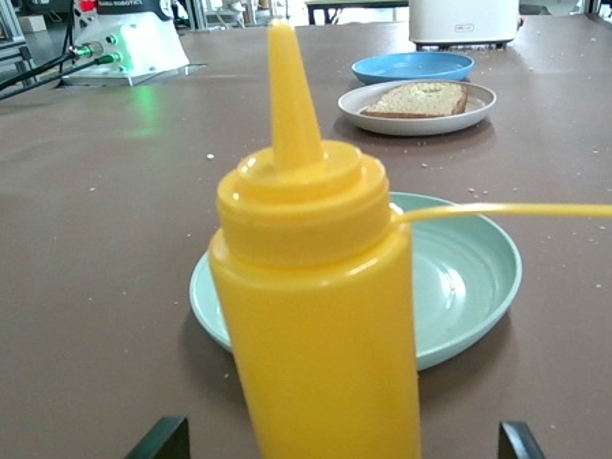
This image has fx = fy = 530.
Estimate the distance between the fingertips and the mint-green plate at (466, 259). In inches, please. 7.9 in
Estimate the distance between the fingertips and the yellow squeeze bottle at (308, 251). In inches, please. 3.3 in
